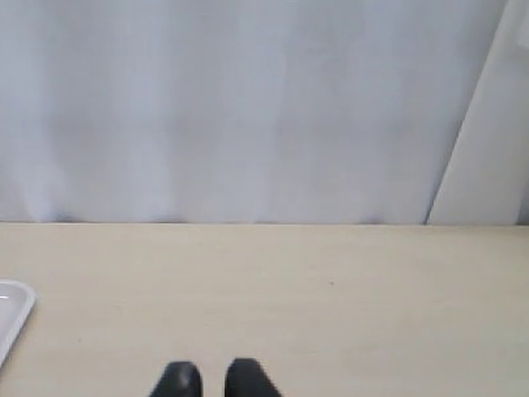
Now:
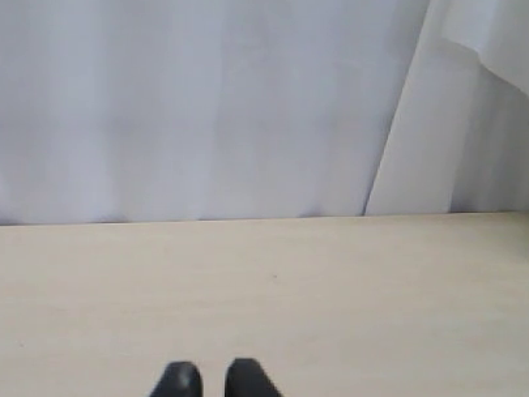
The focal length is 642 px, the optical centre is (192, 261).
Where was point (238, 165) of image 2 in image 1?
[298, 169]
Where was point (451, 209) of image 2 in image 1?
[519, 221]
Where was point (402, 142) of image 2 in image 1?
[470, 151]
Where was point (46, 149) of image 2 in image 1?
[108, 148]
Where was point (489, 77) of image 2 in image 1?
out of view
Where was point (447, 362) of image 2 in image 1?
[511, 379]
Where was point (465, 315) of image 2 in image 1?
out of view
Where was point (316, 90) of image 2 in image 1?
[382, 95]
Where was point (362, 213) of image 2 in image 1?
[424, 222]
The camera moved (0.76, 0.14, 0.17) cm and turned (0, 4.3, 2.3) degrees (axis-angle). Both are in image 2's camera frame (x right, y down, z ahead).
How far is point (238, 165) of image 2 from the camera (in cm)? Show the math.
Same point in image 1: (298, 169)
Lens distortion: small
With the camera's turn undone = (298, 169) rotated by (0, -4.3, -2.3) degrees = (245, 167)
Parallax in x = 245 − 238 = 7 px, too small to triangulate
Depth ≈ 71.1 cm
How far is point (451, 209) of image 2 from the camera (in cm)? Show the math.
Same point in image 1: (519, 221)
Lens distortion: small
With the camera's turn undone = (519, 221) rotated by (0, -4.3, -2.3) degrees = (459, 211)
Parallax in x = 459 − 451 = 8 px, too small to triangulate
Depth ≈ 77.7 cm
